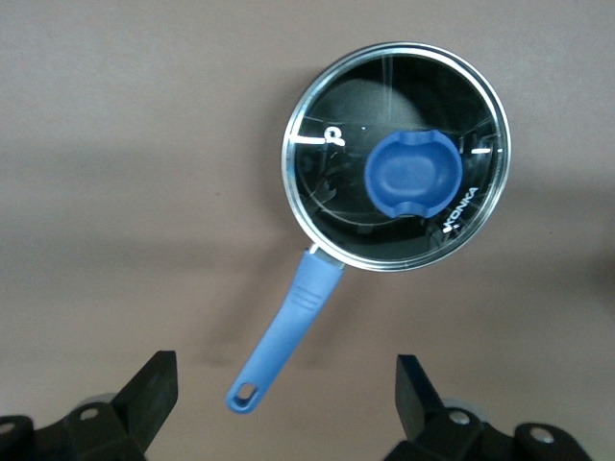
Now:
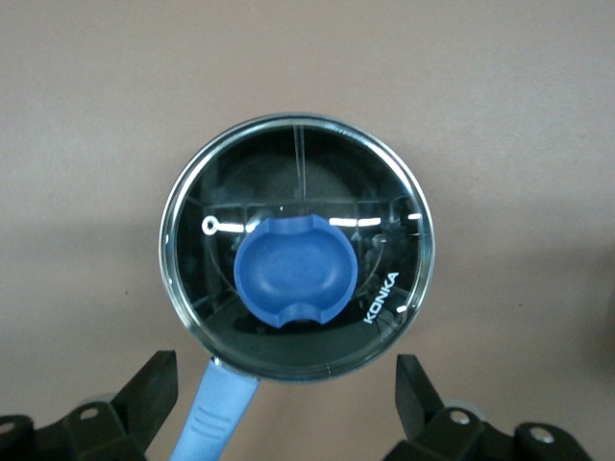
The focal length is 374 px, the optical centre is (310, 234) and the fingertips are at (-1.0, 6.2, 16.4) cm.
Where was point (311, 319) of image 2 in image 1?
[418, 214]
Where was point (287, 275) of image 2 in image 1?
[404, 178]
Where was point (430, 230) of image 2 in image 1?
[507, 156]
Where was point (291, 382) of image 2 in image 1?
[374, 270]
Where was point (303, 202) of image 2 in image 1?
[389, 125]
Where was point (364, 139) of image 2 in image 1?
[465, 71]
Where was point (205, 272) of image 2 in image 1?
[318, 173]
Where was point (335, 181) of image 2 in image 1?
[413, 110]
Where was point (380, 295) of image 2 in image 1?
[460, 204]
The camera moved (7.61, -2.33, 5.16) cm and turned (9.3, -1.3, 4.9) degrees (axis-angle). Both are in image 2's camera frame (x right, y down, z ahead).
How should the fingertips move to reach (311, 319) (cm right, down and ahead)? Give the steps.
Match in image 1: (418, 214)
Lens distortion: small
Corrected for the turn = (418, 214) rotated by (-9.3, 1.3, -4.9) degrees = (428, 265)
Shift in x = 428 − 311 = 117 px
Pixels from centre = 428 − 310 = 118 px
Depth = (focal length × move right − pixels from centre × move ahead) ÷ shift = (374 × 7.61 − 118 × 5.16) ÷ 117 = (2846.14 − 608.88) ÷ 117 = 2237.26 ÷ 117 = 19.1 cm
Right of the camera = (x − centre x) × depth ÷ focal length = (311 − 310) × 19.1 ÷ 374 = 0.1 cm
Down from the camera = (y − centre y) × depth ÷ focal length = (319 − 234) × 19.1 ÷ 374 = 4.3 cm
Offset = (right, down, depth) − fingertips = (0.1, 4.3, 19.1) − (-1.0, 6.2, 16.4) = (1.1, -1.9, 2.7) cm
Would the fingertips close on that exact spot? no
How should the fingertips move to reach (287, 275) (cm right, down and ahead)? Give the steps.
Match in image 1: (404, 178)
Lens distortion: small
Corrected for the turn = (404, 178) rotated by (-9.3, 1.3, -4.9) degrees = (409, 231)
Shift in x = 409 − 287 = 122 px
Pixels from centre = 409 − 310 = 99 px
Depth = (focal length × move right − pixels from centre × move ahead) ÷ shift = (374 × 7.61 − 99 × 5.16) ÷ 122 = (2846.14 − 510.84) ÷ 122 = 2335.3 ÷ 122 = 19.1 cm
Right of the camera = (x − centre x) × depth ÷ focal length = (287 − 310) × 19.1 ÷ 374 = -1.2 cm
Down from the camera = (y − centre y) × depth ÷ focal length = (275 − 234) × 19.1 ÷ 374 = 2.1 cm
Offset = (right, down, depth) − fingertips = (-1.2, 2.1, 19.1) − (-1.0, 6.2, 16.4) = (-0.2, -4.1, 2.7) cm
Would the fingertips close on that exact spot? no
